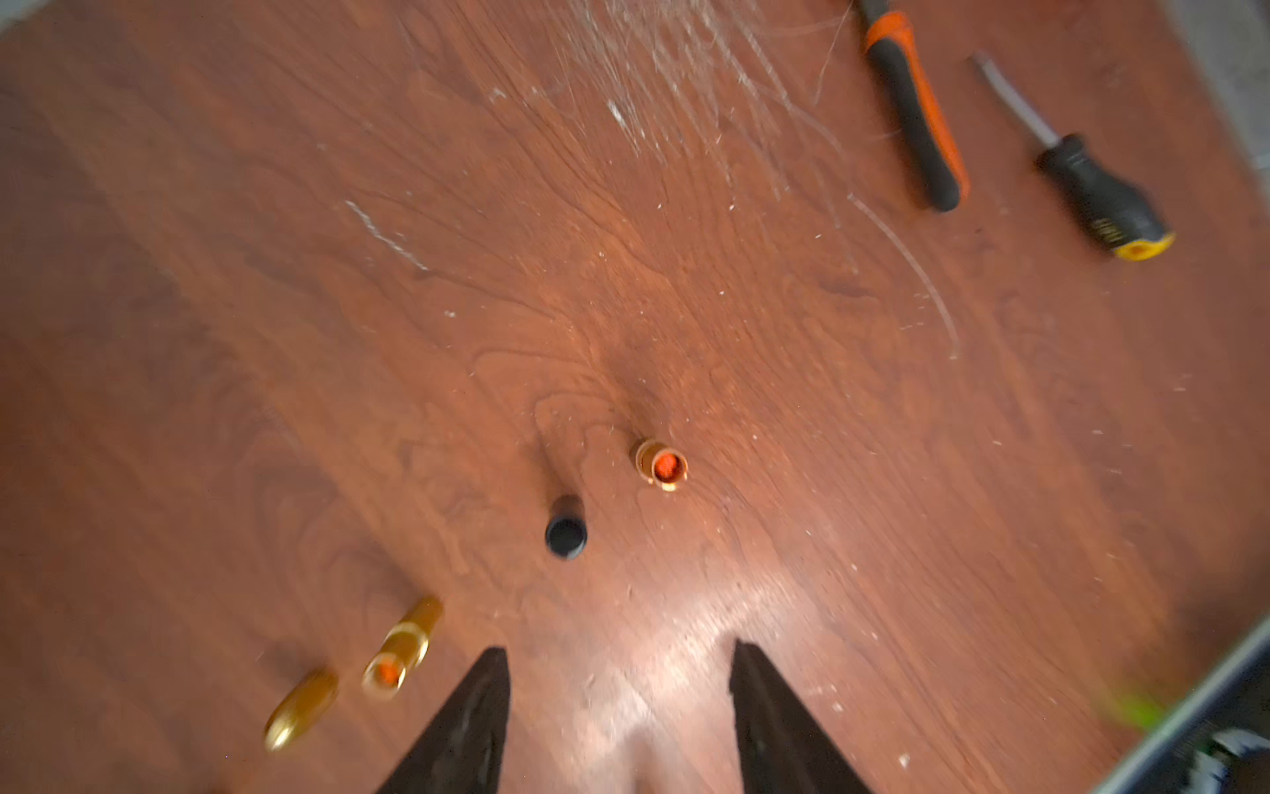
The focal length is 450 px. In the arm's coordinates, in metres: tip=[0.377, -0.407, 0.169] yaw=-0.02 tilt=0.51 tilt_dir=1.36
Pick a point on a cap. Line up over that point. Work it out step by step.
Cap: at (567, 530)
Where the gripper would land: (595, 509)
Error right in the picture: about -0.015 m
Error up in the picture: about 0.000 m
Picture right, in the arm's axes = (cos(yaw), sin(yaw)) = (cos(-0.02), sin(-0.02)) = (1.000, -0.020)
Picture up, in the arm's axes = (-sin(yaw), cos(yaw)) = (0.020, 1.000)
Move = error right * picture right + error up * picture up = -0.015 * (1.000, -0.020) + 0.000 * (0.020, 1.000) = (-0.015, 0.000) m
Goal = tip + move = (0.377, -0.407) + (-0.015, 0.000) = (0.362, -0.407) m
Length of the move = sqrt((-0.015)^2 + 0.000^2) = 0.015 m
Already lined up (within 0.02 m)? 0.015 < 0.02, so yes
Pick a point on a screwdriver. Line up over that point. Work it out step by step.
Screwdriver: at (1099, 200)
Where the gripper would land: (595, 509)
Error right in the picture: about 0.311 m
Error up in the picture: about 0.176 m
Picture right, in the arm's axes = (cos(yaw), sin(yaw)) = (cos(-0.02), sin(-0.02)) = (1.000, -0.020)
Picture up, in the arm's axes = (-sin(yaw), cos(yaw)) = (0.020, 1.000)
Move = error right * picture right + error up * picture up = 0.311 * (1.000, -0.020) + 0.176 * (0.020, 1.000) = (0.315, 0.170) m
Goal = tip + move = (0.377, -0.407) + (0.315, 0.170) = (0.692, -0.237) m
Length of the move = sqrt(0.315^2 + 0.170^2) = 0.358 m
Already lined up (within 0.02 m)? 0.358 >= 0.02, so no
